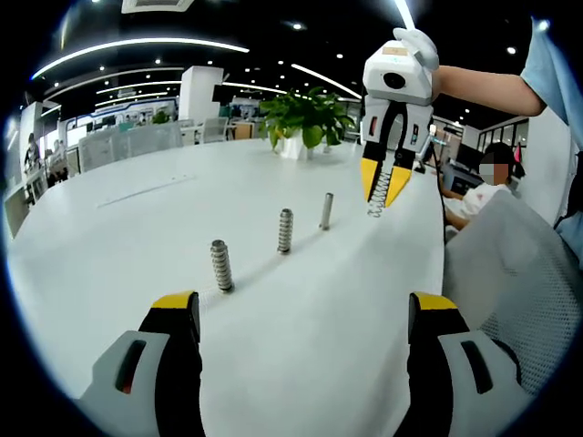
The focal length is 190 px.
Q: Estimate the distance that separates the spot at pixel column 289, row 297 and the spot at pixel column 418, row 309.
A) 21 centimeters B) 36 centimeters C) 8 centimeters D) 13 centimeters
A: D
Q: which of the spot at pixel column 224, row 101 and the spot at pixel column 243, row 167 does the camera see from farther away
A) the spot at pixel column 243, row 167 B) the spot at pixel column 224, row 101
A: B
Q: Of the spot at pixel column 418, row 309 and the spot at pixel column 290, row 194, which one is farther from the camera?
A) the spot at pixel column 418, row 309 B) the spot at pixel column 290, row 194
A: B
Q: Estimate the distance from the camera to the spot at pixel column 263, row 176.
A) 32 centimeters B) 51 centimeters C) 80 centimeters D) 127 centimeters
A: B
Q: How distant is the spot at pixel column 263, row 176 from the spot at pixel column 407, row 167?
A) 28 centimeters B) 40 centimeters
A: B
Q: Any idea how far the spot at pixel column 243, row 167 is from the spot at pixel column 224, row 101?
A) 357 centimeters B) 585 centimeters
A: A
